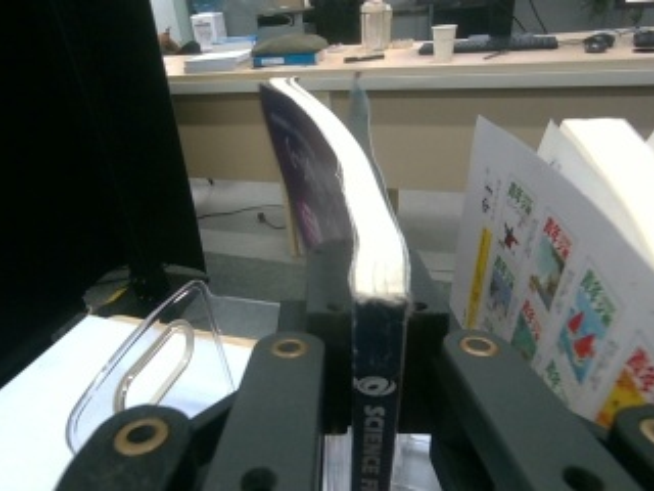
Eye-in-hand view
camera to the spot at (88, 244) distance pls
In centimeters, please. 149.6cm
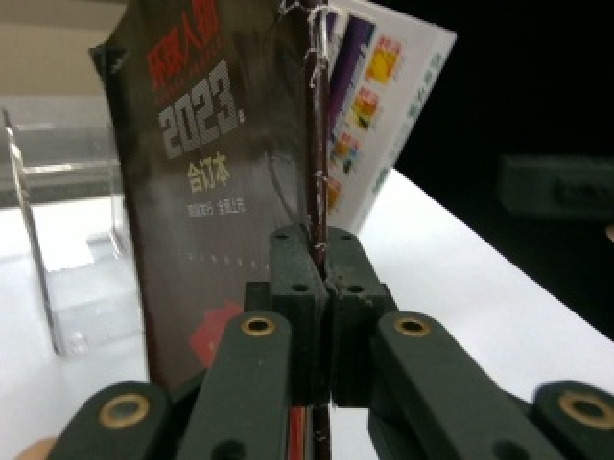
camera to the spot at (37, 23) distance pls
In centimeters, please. 123.4cm
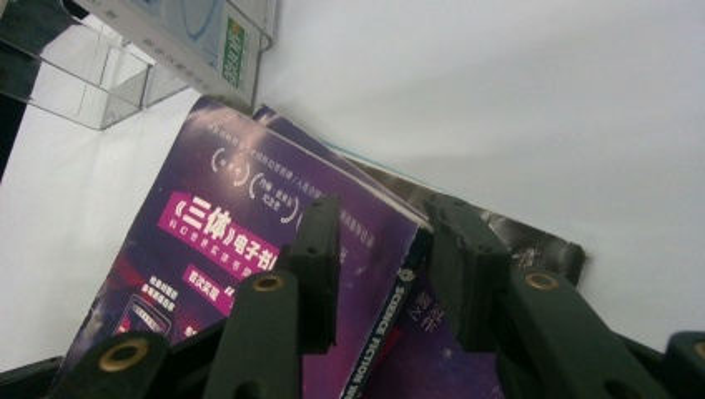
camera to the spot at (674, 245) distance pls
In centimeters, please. 11.0cm
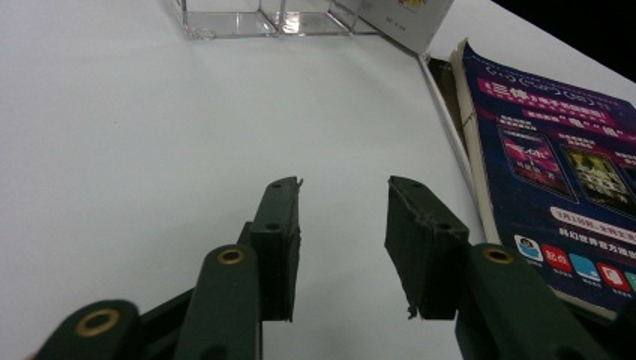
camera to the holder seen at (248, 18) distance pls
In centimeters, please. 30.1cm
